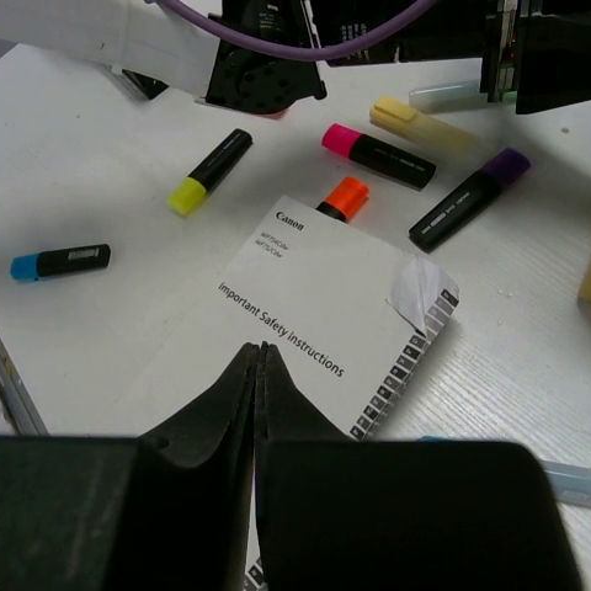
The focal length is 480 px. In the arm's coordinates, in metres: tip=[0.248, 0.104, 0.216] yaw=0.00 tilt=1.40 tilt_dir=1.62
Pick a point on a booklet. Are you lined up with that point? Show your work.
Booklet: pixel (305, 333)
Going straight down, the gripper lands at: (352, 469)
Offset right in the image ≈ -0.024 m
Offset up in the image ≈ 0.093 m
Image right, in the arm's axes = (cos(yaw), sin(yaw)) = (cos(0.00), sin(0.00)) = (1.000, 0.000)
Image up, in the arm's axes = (-sin(yaw), cos(yaw)) = (0.000, 1.000)
Move = offset right × image right + offset up × image up = -0.024 × (1.000, 0.000) + 0.093 × (0.000, 1.000) = (-0.024, 0.093) m
Target = tip + move = (0.248, 0.104) + (-0.024, 0.093) = (0.224, 0.197) m
Distance to move = √((-0.024)² + 0.093²) = 0.096 m
Lined up (within 0.02 m)? 0.096 ≥ 0.02, so no
